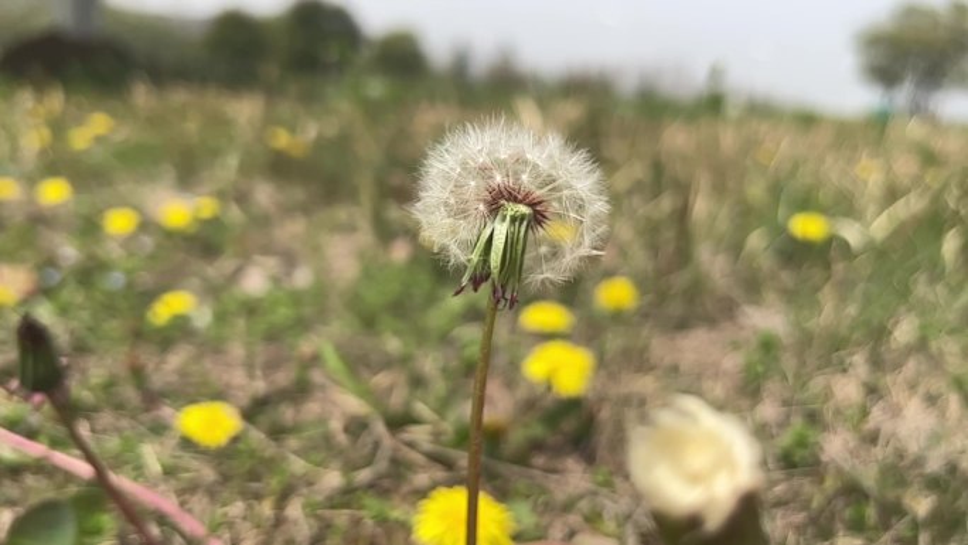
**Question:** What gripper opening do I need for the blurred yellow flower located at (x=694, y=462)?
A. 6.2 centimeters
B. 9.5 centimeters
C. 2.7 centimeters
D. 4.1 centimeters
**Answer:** C.

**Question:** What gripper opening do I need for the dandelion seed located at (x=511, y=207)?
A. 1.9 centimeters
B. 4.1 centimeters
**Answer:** B.

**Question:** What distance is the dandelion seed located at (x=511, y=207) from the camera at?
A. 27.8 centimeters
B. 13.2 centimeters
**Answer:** A.

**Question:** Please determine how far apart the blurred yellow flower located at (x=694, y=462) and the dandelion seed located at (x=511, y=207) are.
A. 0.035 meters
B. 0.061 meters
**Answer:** B.

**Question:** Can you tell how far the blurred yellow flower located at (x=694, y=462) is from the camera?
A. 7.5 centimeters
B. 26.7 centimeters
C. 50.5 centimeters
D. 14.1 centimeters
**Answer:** B.

